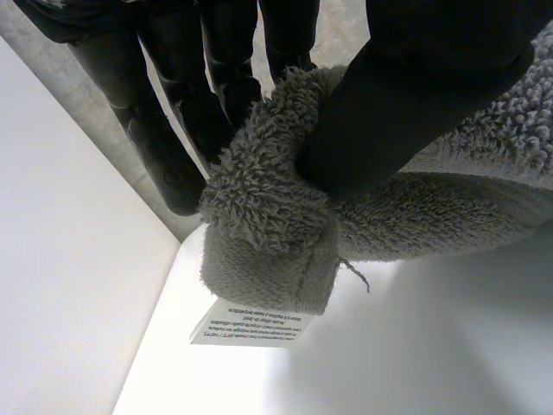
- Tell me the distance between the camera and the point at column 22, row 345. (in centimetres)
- About 29 centimeters.
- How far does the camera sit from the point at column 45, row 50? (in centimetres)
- About 54 centimeters.
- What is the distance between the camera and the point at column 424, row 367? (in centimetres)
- About 17 centimeters.
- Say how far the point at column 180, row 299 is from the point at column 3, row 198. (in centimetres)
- About 22 centimeters.
